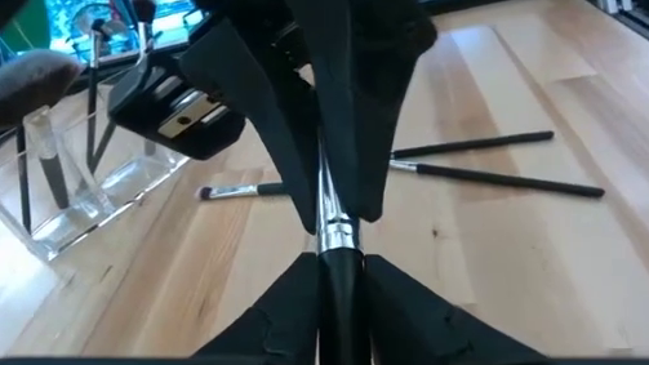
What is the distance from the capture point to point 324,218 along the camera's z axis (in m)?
0.115

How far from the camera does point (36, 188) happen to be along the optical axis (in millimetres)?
308

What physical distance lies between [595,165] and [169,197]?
304 mm

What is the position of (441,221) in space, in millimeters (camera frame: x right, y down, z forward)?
(69, 23, 250)

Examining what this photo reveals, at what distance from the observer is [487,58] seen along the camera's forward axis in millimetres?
417

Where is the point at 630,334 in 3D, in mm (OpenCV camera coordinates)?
(126, 63, 174)

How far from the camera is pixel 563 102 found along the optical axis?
32.3cm

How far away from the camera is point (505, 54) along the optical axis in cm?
41.3

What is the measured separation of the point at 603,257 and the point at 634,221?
0.106 ft

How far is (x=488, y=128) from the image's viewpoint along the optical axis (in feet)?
1.043

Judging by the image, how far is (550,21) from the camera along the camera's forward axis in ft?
1.490

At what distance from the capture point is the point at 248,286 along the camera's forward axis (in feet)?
0.788

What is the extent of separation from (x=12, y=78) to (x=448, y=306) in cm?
28.0

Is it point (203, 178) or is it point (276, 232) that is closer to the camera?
point (276, 232)

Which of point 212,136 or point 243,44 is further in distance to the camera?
point 212,136

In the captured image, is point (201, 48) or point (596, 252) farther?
point (596, 252)

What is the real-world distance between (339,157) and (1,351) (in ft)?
0.844

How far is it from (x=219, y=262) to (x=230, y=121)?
0.397ft

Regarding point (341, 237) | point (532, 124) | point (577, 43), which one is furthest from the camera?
point (577, 43)

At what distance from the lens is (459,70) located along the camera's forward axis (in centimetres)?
41.0

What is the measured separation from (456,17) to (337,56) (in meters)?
0.455

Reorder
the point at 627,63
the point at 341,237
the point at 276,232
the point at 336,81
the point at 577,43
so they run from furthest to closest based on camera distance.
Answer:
the point at 577,43 → the point at 627,63 → the point at 276,232 → the point at 336,81 → the point at 341,237

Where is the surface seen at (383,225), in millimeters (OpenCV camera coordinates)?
(36, 26, 257)
